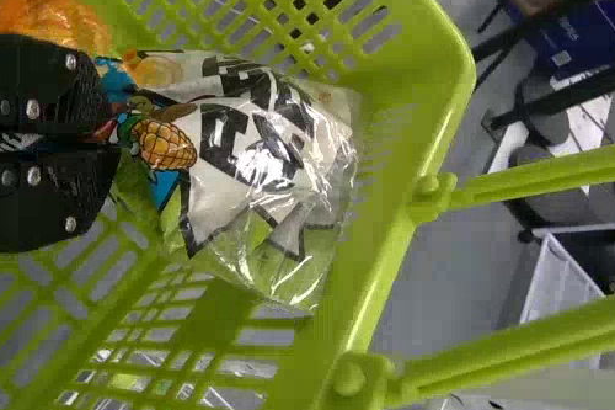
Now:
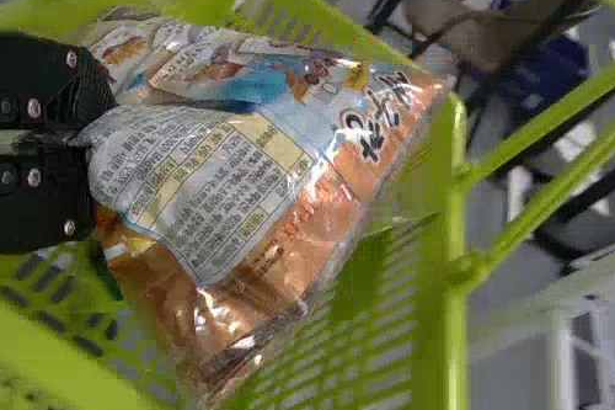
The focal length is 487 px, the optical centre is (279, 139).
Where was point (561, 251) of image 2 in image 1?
[528, 216]
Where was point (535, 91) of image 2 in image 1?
[567, 50]
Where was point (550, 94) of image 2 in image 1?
[581, 57]
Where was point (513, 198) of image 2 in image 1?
[500, 152]
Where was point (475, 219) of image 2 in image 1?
[455, 162]
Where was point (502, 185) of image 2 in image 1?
[495, 137]
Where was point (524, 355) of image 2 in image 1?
[452, 301]
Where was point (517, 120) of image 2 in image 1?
[538, 73]
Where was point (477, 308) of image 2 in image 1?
[424, 248]
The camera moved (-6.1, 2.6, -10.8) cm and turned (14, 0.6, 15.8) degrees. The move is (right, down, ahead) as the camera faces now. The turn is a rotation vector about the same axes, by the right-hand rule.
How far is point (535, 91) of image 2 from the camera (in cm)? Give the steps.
In image 1: (567, 50)
Lens distortion: small
Corrected for the turn = (567, 50) rotated by (-14, -0.6, -15.8) degrees = (533, 97)
Parallax in y = 97 - 91 = 6 px, too small to triangulate
Estimated depth ≈ 224.5 cm
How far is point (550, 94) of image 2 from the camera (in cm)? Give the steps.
In image 1: (581, 57)
Lens distortion: small
Corrected for the turn = (581, 57) rotated by (-14, -0.6, -15.8) degrees = (549, 100)
Parallax in y = 100 - 94 = 6 px, too small to triangulate
Estimated depth ≈ 222.3 cm
